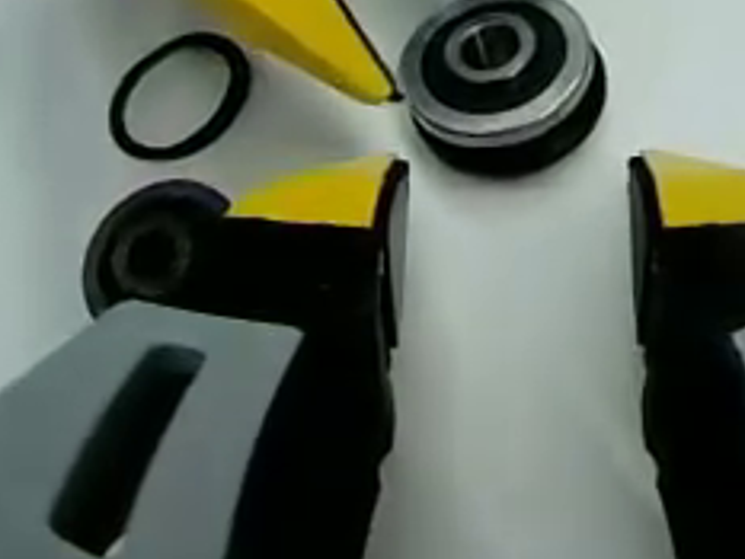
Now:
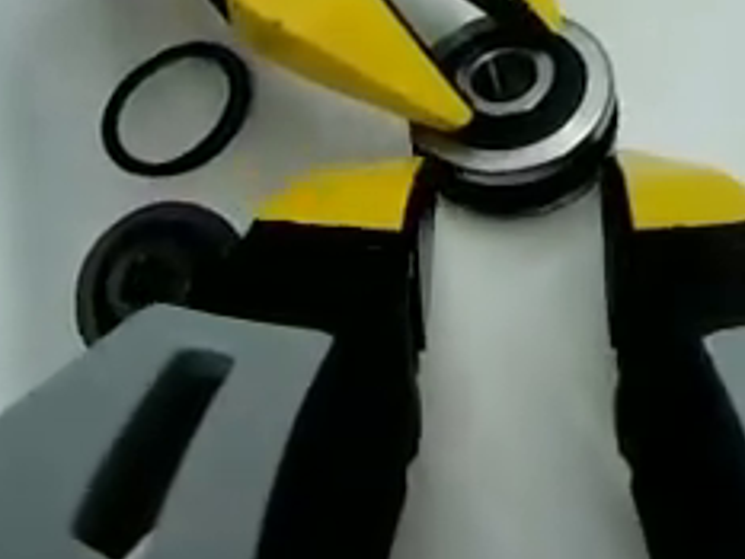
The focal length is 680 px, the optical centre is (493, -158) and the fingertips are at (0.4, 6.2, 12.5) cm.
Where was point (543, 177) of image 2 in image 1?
[525, 139]
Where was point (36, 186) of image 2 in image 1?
[47, 171]
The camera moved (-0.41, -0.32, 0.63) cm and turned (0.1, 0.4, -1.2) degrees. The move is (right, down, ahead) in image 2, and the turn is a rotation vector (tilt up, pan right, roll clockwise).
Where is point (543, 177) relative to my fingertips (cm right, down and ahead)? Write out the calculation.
Match in image 1: (525, 139)
Lens distortion: too large to triangulate
Depth by eye: about 11.3 cm
Right of the camera: about 0.9 cm
Down from the camera: about 6.1 cm
From the fingertips = (right, down, depth) - fingertips = (0.9, 6.1, 11.3) - (0.4, 6.2, 12.5) = (0.5, -0.1, -1.2) cm
Would closing now pinch that exact spot? yes
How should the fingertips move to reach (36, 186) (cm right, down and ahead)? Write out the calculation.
Match in image 1: (47, 171)
Lens distortion: too large to triangulate
Depth by eye: about 13.4 cm
Right of the camera: about -12.2 cm
Down from the camera: about 9.2 cm
From the fingertips = (right, down, depth) - fingertips = (-12.2, 9.2, 13.4) - (0.4, 6.2, 12.5) = (-12.6, 3.0, 0.9) cm
Would closing now pinch that exact spot? no
